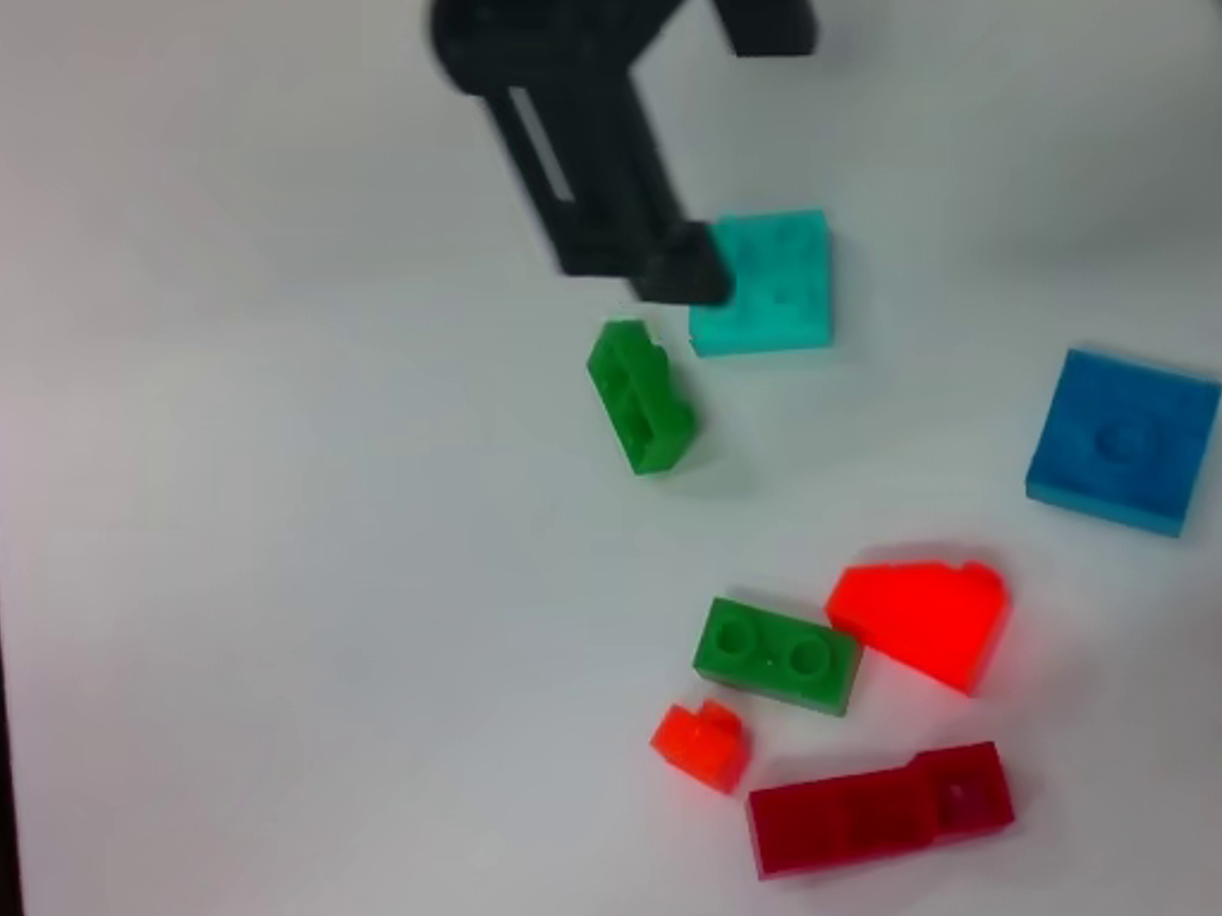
In the image, to move the blue block at (1127, 429) to the dark red bar, is the direction down or up?
Answer: Down.
For the small green block at (766, 654) to reach the location of the blue block at (1127, 429), what distances along the camera's left/right, up/down and forward/back are needed? [cm]
Answer: Right by 7.4 cm; up by 4.6 cm; forward by 0.3 cm.
Is the dark red bar positioned on the right or on the left of the blue block at (1127, 429), as seen in the image?
Answer: Left.
